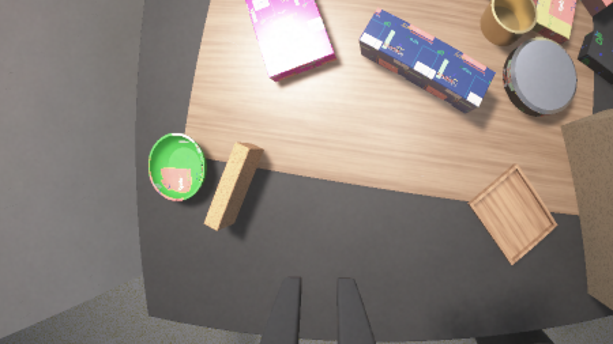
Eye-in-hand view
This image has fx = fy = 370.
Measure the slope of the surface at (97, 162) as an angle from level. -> 90°.
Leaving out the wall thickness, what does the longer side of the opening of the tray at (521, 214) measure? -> 8 centimeters.
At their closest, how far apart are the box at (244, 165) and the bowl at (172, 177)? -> 3 centimeters.
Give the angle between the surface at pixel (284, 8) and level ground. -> 0°.
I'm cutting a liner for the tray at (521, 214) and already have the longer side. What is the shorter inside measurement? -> 6 centimeters.
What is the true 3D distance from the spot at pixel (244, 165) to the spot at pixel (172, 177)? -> 12 centimeters.
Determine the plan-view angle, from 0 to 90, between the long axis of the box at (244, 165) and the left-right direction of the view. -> 67°.
